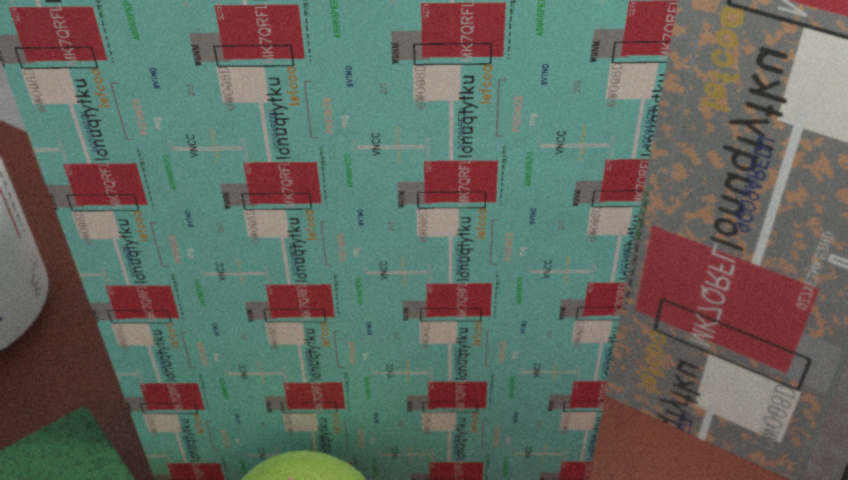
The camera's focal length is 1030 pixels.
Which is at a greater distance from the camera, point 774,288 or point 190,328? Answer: point 774,288
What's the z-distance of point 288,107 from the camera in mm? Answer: 296 millimeters
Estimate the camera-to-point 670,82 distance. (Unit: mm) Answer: 531 millimeters
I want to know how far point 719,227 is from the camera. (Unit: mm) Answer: 574 millimeters
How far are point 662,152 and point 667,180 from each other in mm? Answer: 19 millimeters
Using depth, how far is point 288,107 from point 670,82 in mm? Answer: 291 millimeters
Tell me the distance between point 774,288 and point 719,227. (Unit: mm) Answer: 48 millimeters
